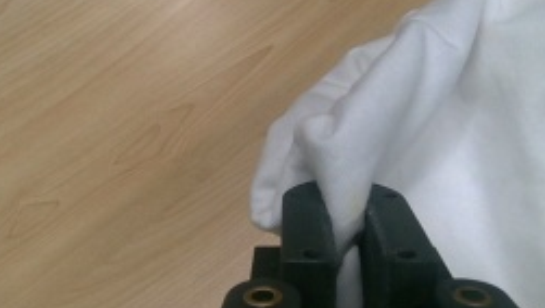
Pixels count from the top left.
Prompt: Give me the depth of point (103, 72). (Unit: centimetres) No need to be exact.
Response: 32 cm

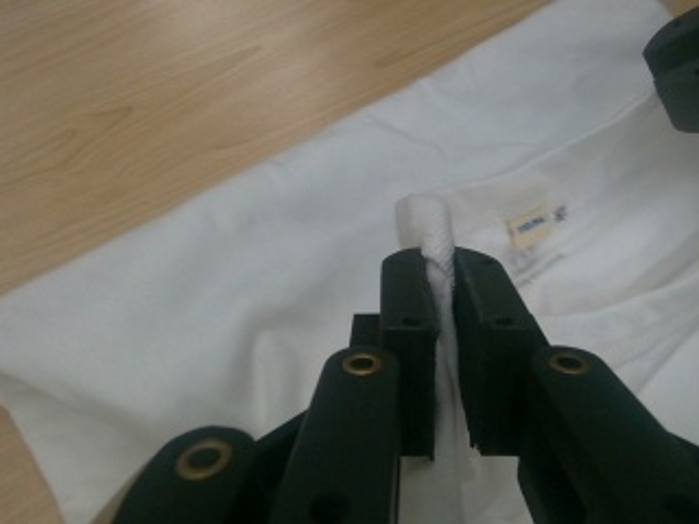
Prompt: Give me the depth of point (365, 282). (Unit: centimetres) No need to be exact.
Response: 16 cm

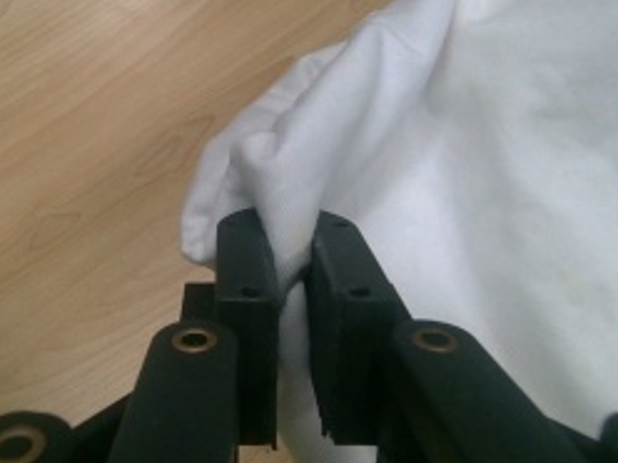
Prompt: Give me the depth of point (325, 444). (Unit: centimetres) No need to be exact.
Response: 9 cm

